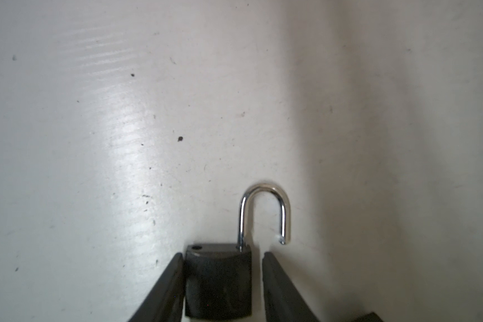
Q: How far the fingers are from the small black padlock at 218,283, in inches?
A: 0.4
